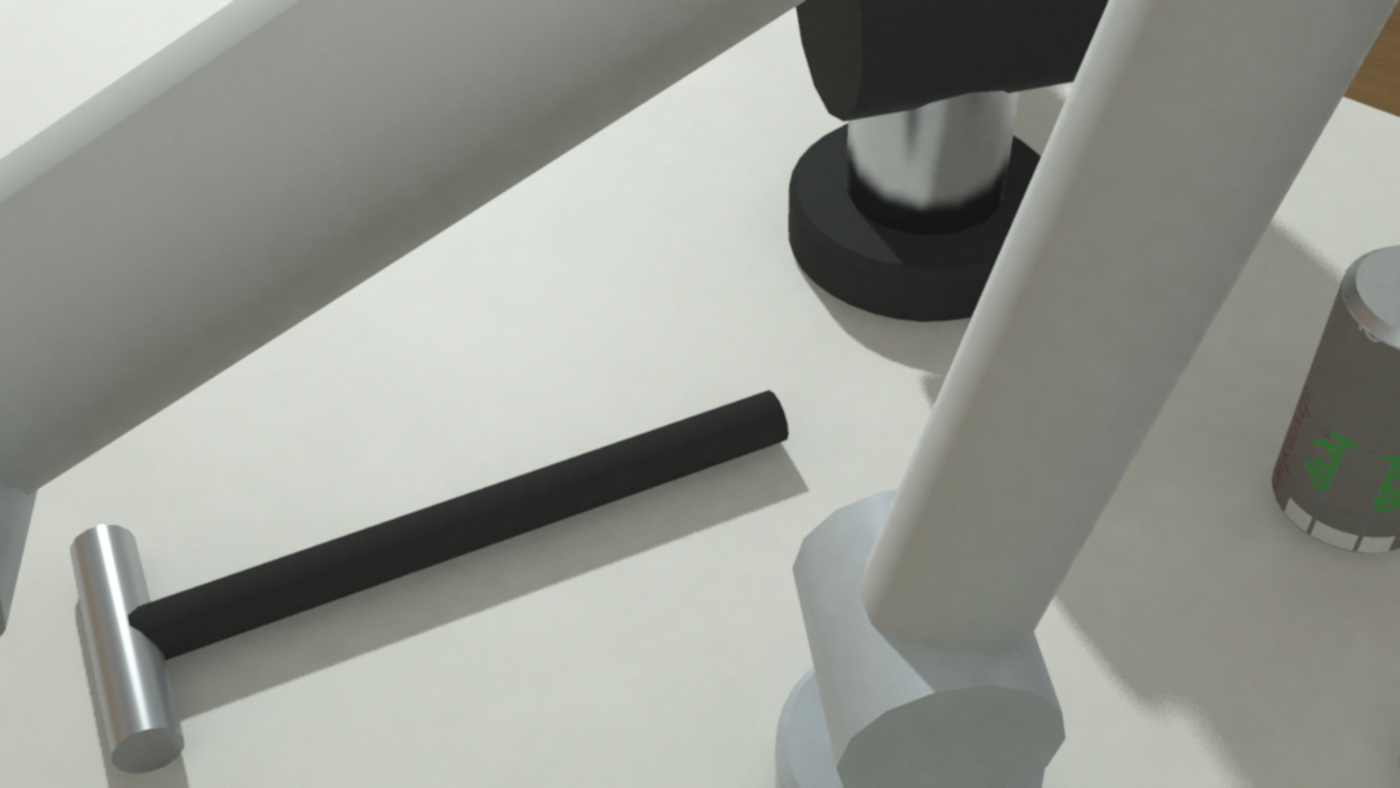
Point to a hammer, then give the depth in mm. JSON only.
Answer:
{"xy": [358, 564], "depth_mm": 632}

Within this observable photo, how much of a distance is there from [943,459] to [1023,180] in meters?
0.382

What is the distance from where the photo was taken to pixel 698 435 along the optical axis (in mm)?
675

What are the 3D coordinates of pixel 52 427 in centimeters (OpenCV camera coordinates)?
(-12.2, 0.6, 28.8)

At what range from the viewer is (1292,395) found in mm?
716

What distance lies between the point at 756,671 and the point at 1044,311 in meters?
0.274

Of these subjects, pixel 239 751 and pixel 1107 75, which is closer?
pixel 1107 75

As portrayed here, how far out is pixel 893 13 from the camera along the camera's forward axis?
2.110ft

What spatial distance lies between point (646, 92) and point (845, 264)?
0.471m

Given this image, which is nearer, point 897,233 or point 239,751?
point 239,751

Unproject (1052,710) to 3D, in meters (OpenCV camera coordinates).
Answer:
(0.109, 0.098, 0.473)

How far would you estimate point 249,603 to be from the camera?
62.0 cm

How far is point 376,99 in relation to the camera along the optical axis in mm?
263

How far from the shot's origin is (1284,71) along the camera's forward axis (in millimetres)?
326

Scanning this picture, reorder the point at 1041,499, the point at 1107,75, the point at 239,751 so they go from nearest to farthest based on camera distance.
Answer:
the point at 1107,75, the point at 1041,499, the point at 239,751

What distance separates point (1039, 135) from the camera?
2.837 ft

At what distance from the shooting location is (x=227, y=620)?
24.31 inches

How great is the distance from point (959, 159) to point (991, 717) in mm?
327
